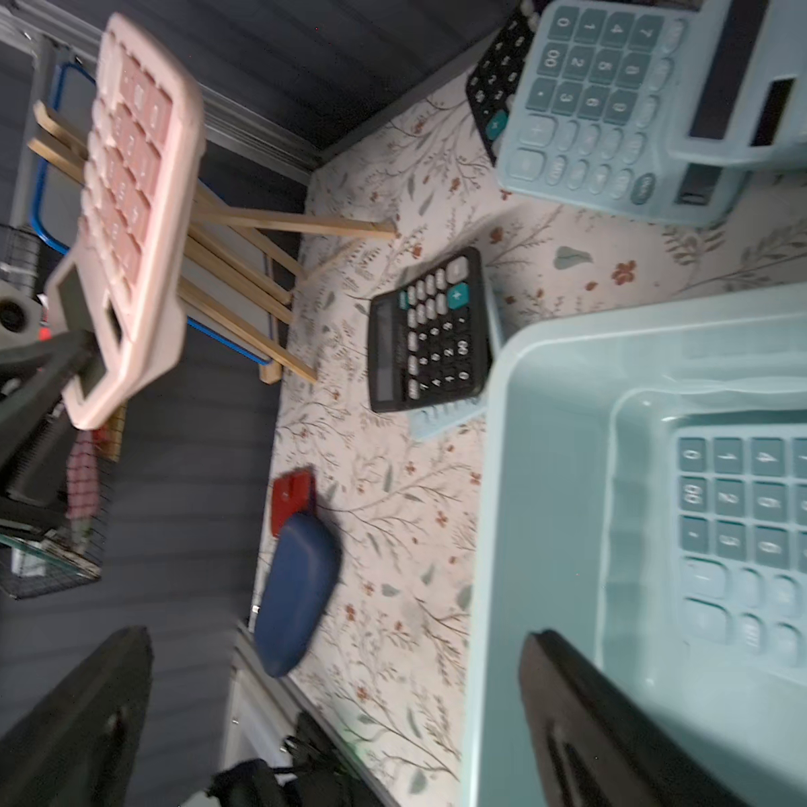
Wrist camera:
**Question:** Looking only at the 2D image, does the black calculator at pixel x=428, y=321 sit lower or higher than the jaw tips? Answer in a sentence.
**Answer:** The black calculator at pixel x=428, y=321 is higher in the 2D image.

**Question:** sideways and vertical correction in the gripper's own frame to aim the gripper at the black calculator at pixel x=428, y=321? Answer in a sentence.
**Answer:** It's 7.9 cm to the right and 4.1 cm down in the gripper's frame.

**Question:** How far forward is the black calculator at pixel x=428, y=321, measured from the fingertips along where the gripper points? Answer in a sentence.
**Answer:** Along where the gripper points, the separation between its tips and the black calculator at pixel x=428, y=321 is 34.0 cm.

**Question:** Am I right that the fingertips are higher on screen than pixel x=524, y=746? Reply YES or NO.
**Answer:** YES.

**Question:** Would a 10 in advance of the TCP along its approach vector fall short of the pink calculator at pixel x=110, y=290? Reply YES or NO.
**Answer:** NO.

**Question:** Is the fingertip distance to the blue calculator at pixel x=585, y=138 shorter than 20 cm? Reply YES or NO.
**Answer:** NO.

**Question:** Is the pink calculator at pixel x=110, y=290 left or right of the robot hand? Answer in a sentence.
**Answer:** Relative to my fingers, the pink calculator at pixel x=110, y=290 is on my left.

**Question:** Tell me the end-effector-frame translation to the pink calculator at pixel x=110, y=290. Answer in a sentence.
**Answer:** The gripper should go 10.5 cm to the left, 3.6 cm up and 14.0 cm forward.

